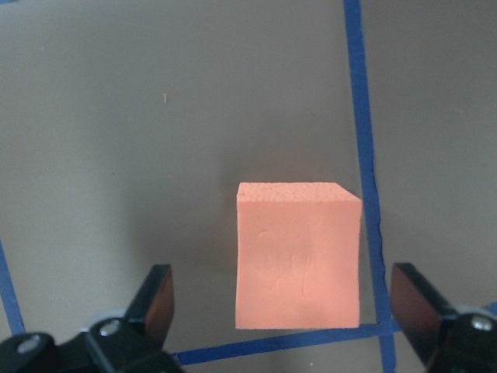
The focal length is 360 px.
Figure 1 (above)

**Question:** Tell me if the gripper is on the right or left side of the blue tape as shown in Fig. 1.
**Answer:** Right.

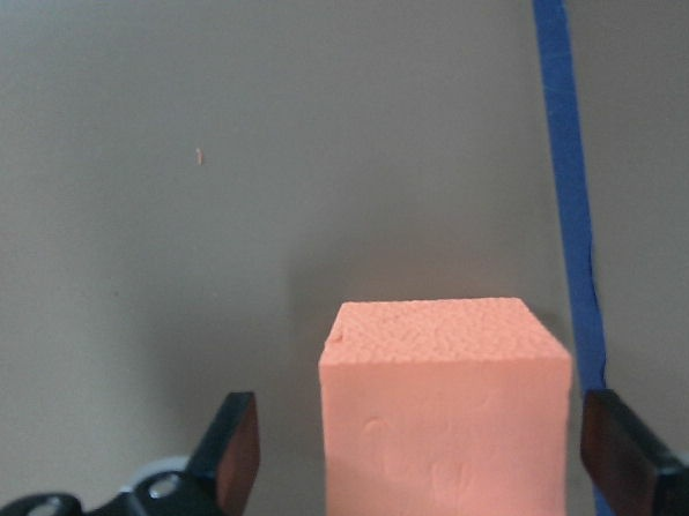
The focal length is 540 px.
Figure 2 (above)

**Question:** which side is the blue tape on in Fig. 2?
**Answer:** Right.

